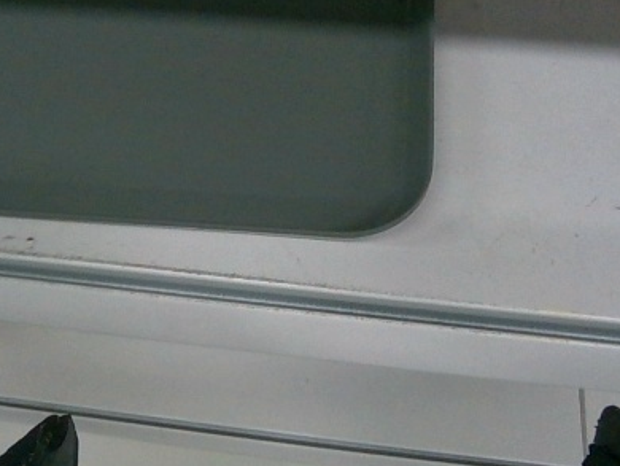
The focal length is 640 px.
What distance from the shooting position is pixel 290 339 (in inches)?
9.59

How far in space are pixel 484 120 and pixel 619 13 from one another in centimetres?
9.1

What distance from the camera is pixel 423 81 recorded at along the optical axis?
280 millimetres

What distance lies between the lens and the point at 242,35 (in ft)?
0.979

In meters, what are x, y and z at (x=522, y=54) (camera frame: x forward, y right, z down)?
(0.295, 0.093, -0.078)

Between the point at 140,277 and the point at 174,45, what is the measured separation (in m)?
0.117

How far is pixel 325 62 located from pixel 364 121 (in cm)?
3.7

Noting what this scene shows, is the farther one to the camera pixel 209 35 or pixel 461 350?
pixel 209 35

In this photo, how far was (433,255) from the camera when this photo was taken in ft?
0.802

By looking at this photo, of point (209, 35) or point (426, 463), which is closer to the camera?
point (209, 35)

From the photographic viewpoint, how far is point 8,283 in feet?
0.785

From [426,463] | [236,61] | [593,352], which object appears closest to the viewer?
[593,352]

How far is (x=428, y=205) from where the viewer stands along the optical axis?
10.06 inches

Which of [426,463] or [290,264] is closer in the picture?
[290,264]

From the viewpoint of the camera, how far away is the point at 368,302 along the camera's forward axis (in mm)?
237

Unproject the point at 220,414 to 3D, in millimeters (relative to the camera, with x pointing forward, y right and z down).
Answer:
(523, -76, 153)

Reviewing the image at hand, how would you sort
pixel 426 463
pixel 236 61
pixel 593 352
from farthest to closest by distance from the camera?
pixel 426 463, pixel 236 61, pixel 593 352

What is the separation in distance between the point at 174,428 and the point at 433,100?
1.226 ft

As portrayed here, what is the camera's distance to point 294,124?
10.70 inches

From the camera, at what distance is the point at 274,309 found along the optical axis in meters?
0.235

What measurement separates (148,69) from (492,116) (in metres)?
0.151

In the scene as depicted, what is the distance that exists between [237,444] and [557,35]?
1.291 feet

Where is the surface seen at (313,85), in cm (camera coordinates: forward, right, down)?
(28.2, 0.1, -6.4)
